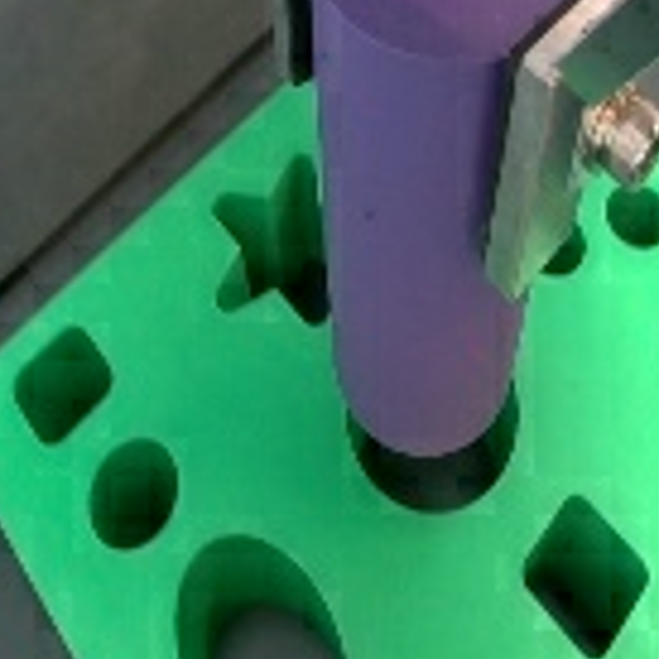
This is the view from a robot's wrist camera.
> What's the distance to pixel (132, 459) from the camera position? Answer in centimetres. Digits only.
23.9
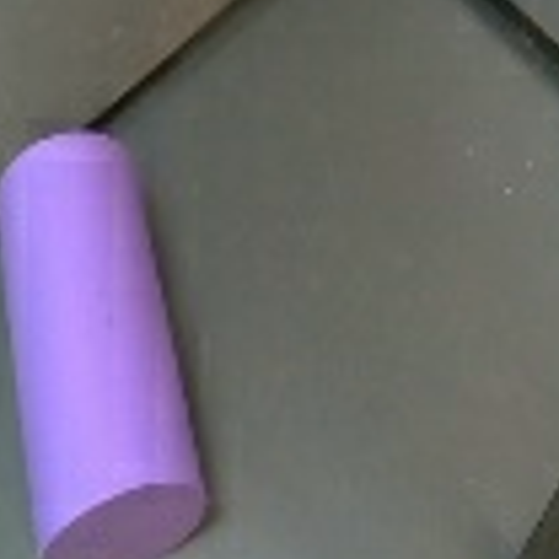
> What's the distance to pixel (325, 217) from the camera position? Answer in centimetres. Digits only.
33.0
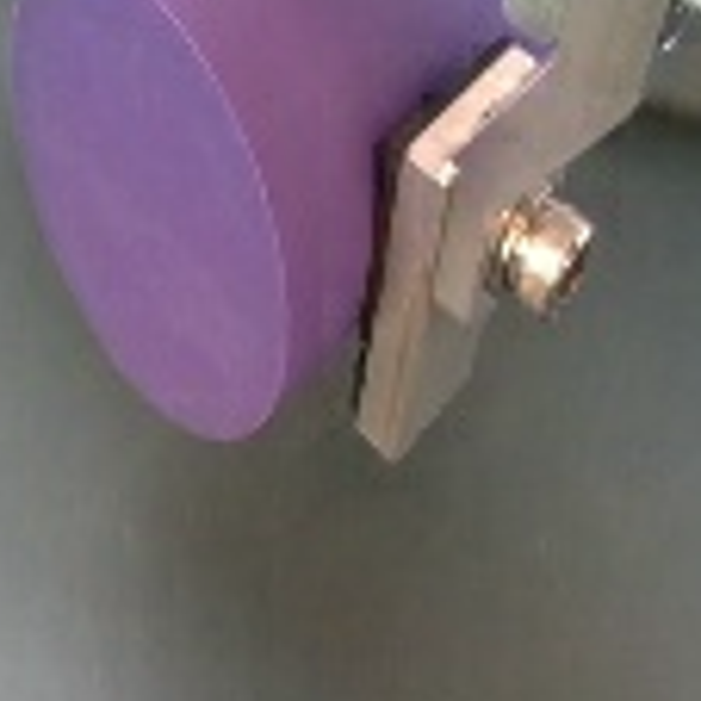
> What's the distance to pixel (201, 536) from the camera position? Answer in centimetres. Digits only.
18.1
